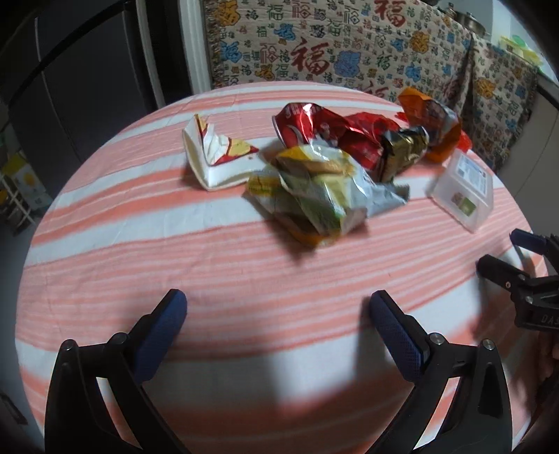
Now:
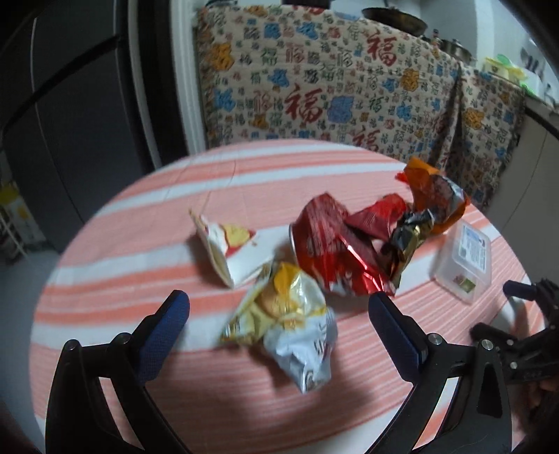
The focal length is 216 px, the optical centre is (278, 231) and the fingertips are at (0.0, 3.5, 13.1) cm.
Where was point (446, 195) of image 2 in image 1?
[440, 117]
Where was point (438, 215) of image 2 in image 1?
[434, 138]
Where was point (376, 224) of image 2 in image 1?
[360, 124]
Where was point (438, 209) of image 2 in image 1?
[434, 132]
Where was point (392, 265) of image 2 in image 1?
[380, 160]
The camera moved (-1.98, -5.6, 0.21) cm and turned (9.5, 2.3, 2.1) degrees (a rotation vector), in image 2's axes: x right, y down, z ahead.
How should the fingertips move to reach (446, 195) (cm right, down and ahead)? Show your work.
Match in image 1: (440, 117)
Lens distortion: too large to triangulate
Estimated depth ≈ 16.5 cm
Right of the camera ≈ 16.9 cm
Down from the camera ≈ -3.6 cm
Offset = (right, down, depth) - fingertips = (16.9, -3.6, 16.5) - (0.0, 3.5, 13.1) = (16.9, -7.1, 3.4) cm
Is that point where the fingertips would close? no
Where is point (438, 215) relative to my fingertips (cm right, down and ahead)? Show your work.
Match in image 1: (434, 138)
Lens distortion: too large to triangulate
Estimated depth ≈ 17.5 cm
Right of the camera ≈ 16.3 cm
Down from the camera ≈ -1.6 cm
Offset = (right, down, depth) - fingertips = (16.3, -1.6, 17.5) - (0.0, 3.5, 13.1) = (16.3, -5.1, 4.4) cm
Is that point where the fingertips would close? no
